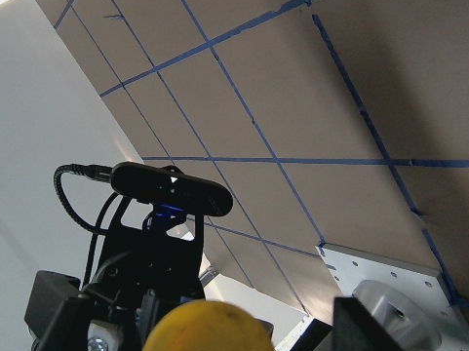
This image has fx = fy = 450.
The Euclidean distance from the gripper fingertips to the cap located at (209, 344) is 35 millimeters.
